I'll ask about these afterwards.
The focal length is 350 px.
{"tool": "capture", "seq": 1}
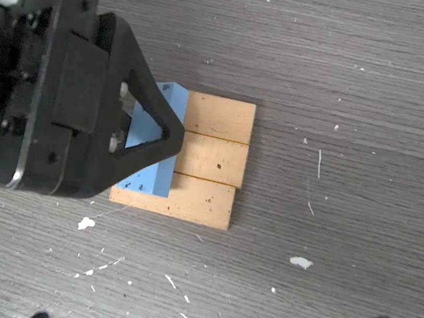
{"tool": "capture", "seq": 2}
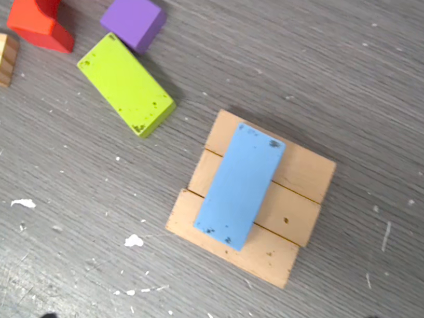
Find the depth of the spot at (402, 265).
21.0 cm
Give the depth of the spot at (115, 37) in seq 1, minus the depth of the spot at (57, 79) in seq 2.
-10.1 cm
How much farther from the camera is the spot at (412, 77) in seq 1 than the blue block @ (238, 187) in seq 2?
3.1 cm
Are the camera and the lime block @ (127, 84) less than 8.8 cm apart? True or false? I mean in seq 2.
false
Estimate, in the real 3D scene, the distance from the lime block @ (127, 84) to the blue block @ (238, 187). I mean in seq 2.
9.1 cm
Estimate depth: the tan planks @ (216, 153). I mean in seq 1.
21.2 cm
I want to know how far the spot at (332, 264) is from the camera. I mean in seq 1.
20.9 cm
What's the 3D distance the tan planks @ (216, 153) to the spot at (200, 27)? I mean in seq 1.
9.1 cm
